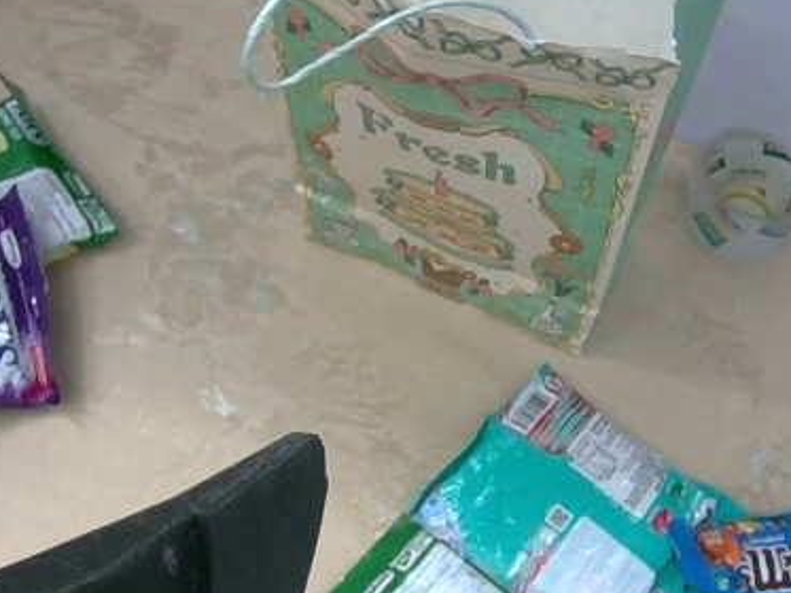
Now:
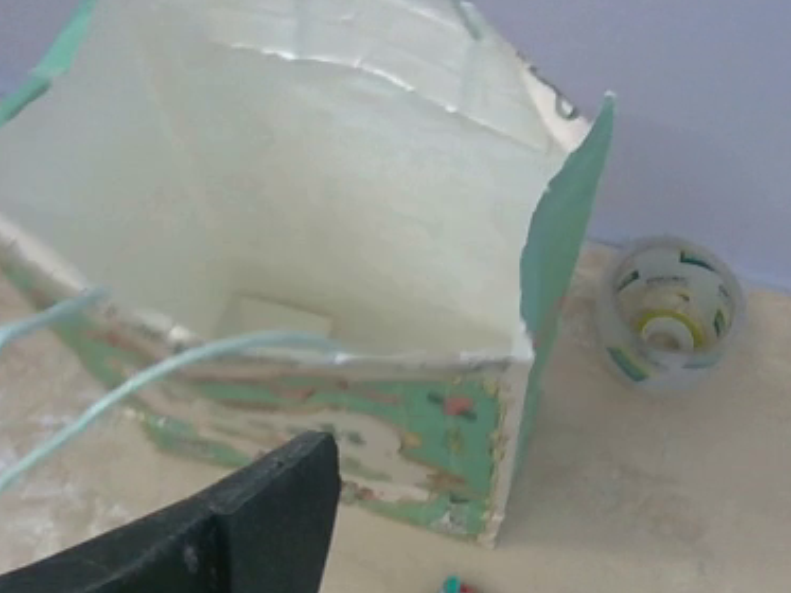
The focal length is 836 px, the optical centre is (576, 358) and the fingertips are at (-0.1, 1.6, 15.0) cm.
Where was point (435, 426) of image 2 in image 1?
[577, 163]
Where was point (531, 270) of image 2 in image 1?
[679, 20]
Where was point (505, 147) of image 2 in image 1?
out of view
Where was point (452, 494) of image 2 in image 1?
[559, 281]
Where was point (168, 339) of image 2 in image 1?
out of view
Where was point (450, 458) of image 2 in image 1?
[578, 210]
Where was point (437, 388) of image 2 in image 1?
[591, 113]
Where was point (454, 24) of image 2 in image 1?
out of view
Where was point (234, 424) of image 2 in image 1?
[408, 164]
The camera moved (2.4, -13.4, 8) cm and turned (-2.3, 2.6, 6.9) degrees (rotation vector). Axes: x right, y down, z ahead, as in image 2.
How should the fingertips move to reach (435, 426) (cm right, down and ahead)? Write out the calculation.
In image 1: (577, 163)
Lens distortion: small
Corrected for the turn = (577, 163) rotated by (2.3, -2.6, -6.9) degrees = (513, 131)
Disparity in y = 131 - 426 = -295 px
Pixels from centre = 131 - 358 = -227 px
Depth = (focal length * move down - pixels from centre * move ahead) / disparity = (836 * (-13.4) - (-227) * 8) / (-295) = (-11202.4 - (-1816)) / (-295) = -9386.4 / (-295) = 31.8 cm
Right of the camera = (x - centre x) * depth / focal length = (435 - 576) * 31.8 / 836 = -5.4 cm
Down from the camera = (y - centre y) * depth / focal length = (426 - 358) * 31.8 / 836 = 2.6 cm
From the fingertips = (right, down, depth) - fingertips = (-5.4, 2.6, 31.8) - (-0.1, 1.6, 15.0) = (-5.3, 1.0, 16.8) cm
Is that point where the fingertips would close? no
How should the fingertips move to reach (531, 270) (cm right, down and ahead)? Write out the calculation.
In image 1: (679, 20)
Lens distortion: small
Corrected for the turn = (679, 20) rotated by (2.3, -2.6, -6.9) degrees = (598, -26)
Disparity in y = -26 - 270 = -296 px
Pixels from centre = -26 - 358 = -384 px
Depth = (focal length * move down - pixels from centre * move ahead) / disparity = (836 * (-13.4) - (-384) * 8) / (-296) = (-11202.4 - (-3072)) / (-296) = -8130.4 / (-296) = 27.5 cm
Right of the camera = (x - centre x) * depth / focal length = (531 - 576) * 27.5 / 836 = -1.5 cm
Down from the camera = (y - centre y) * depth / focal length = (270 - 358) * 27.5 / 836 = -2.9 cm
From the fingertips = (right, down, depth) - fingertips = (-1.5, -2.9, 27.5) - (-0.1, 1.6, 15.0) = (-1.4, -4.5, 12.5) cm
Is that point where the fingertips would close? no
